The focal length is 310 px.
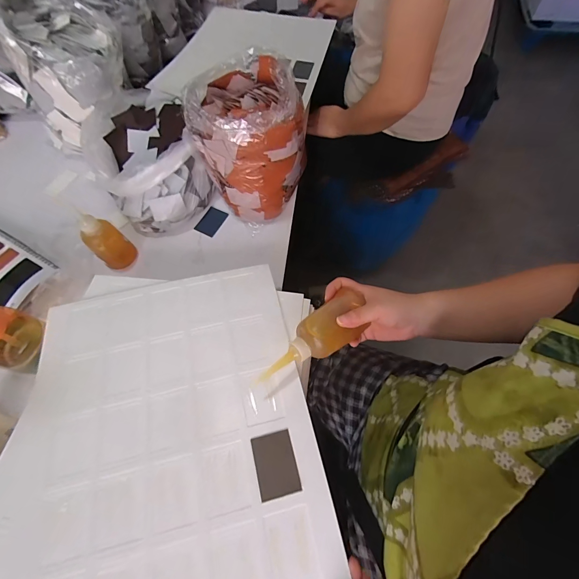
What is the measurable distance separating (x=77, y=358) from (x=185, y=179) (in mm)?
359

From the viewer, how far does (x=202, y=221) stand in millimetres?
671

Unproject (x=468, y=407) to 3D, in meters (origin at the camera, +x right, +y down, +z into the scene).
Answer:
(0.142, 0.094, 0.249)

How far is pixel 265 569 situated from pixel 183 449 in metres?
0.154

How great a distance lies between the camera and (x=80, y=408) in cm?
41.3

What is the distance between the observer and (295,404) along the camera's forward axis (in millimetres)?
410

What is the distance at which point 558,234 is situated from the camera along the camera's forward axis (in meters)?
1.478

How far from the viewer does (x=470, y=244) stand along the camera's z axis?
4.674 feet

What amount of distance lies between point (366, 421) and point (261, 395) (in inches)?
7.47

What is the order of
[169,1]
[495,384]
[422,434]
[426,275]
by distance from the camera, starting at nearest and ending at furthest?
[495,384]
[422,434]
[169,1]
[426,275]

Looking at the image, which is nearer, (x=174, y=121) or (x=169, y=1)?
(x=174, y=121)

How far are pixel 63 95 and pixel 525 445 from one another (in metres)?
0.838

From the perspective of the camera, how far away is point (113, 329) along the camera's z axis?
1.539 feet

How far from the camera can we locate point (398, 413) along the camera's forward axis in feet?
1.480

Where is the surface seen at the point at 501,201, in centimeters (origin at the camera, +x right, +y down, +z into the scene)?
(106.4, -44.2, 157.2)

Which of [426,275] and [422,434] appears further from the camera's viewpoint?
[426,275]

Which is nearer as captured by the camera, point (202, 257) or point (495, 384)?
point (495, 384)

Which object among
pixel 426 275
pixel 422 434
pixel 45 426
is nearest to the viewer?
pixel 422 434

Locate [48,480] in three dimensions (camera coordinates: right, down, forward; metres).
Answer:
(-0.284, 0.225, 0.369)

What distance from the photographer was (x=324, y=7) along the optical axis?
90.7cm

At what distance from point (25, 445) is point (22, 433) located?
17mm

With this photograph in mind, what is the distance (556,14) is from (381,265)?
1.961 meters

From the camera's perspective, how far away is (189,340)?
45.0 centimetres
